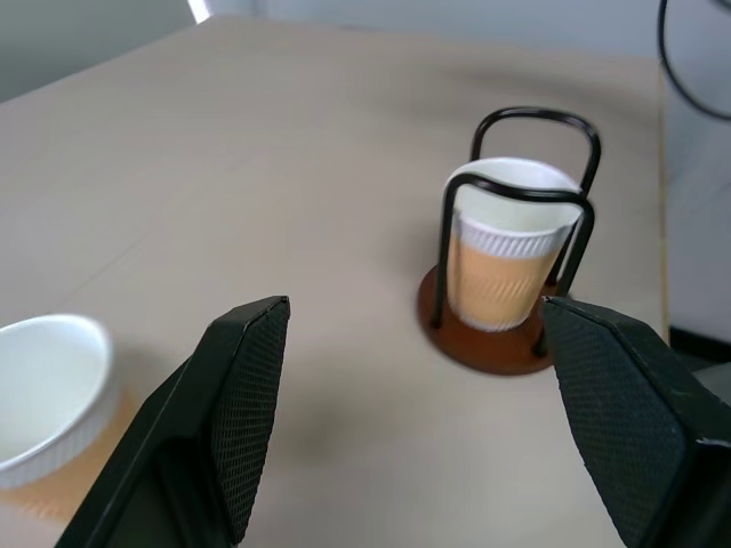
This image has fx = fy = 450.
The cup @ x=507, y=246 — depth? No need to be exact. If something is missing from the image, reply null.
0.22 meters
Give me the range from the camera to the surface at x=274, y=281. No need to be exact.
0.34 meters
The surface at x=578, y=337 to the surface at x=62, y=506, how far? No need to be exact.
0.22 meters
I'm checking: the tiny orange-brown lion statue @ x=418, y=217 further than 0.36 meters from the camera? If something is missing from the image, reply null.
null
